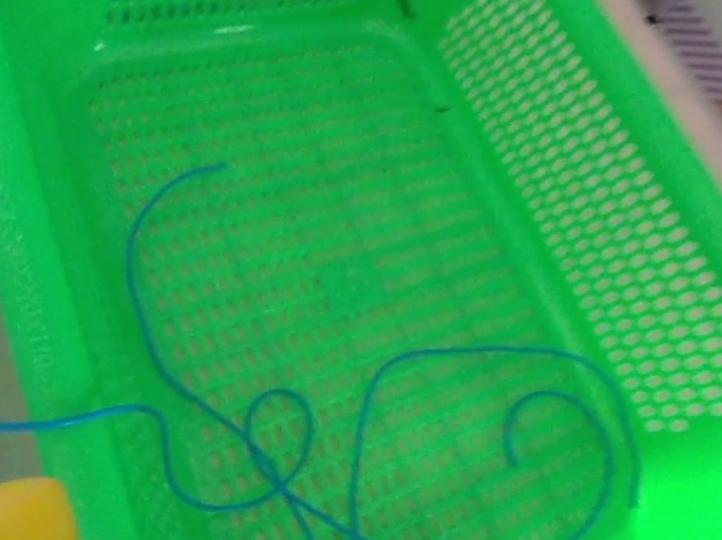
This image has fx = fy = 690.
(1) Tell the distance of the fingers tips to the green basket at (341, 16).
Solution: The separation between the fingertips and the green basket measures 0.341 metres.
